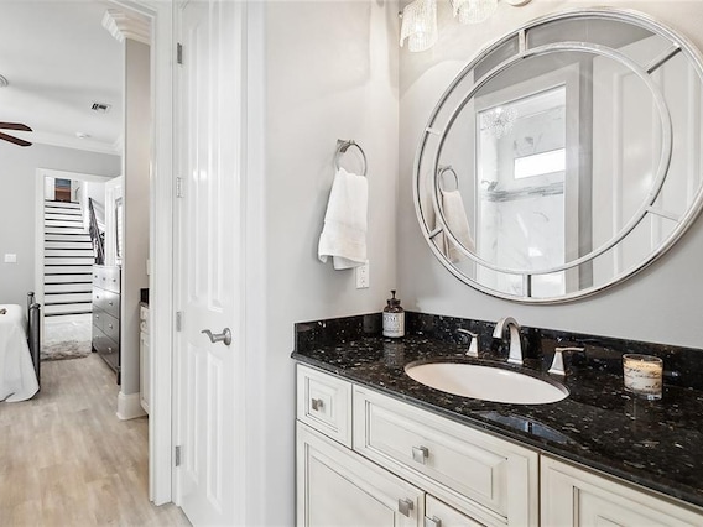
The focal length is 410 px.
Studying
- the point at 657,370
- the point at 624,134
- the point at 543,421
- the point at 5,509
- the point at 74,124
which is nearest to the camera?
the point at 543,421

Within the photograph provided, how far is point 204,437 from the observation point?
5.48 feet

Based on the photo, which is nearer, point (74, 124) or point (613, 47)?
point (613, 47)

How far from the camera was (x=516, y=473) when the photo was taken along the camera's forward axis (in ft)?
2.79

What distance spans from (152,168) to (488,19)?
1.60 m

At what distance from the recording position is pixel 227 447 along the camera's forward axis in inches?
59.1

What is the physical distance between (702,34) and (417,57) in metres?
0.96

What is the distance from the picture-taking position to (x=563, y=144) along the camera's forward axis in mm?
1346

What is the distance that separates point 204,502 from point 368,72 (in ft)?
6.25

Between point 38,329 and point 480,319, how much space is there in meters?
3.71

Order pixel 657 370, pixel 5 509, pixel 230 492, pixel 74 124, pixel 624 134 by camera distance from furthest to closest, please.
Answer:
1. pixel 74 124
2. pixel 5 509
3. pixel 230 492
4. pixel 624 134
5. pixel 657 370

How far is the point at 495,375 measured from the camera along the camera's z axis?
1333 millimetres

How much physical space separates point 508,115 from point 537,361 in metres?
0.87

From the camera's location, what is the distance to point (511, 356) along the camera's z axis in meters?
1.37

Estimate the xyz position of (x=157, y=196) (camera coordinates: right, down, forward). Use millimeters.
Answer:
(-934, -325, 1930)

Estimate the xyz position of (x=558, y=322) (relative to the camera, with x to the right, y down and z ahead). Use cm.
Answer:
(67, 19, 136)

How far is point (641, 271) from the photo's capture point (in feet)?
3.90

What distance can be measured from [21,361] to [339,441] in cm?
342

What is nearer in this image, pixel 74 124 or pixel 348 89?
pixel 348 89

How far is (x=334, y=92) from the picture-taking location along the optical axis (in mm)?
1560

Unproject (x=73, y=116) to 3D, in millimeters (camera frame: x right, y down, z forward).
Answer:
(-3366, -1775, 4813)

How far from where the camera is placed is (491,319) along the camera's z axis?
153cm

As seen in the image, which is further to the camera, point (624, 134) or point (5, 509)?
point (5, 509)
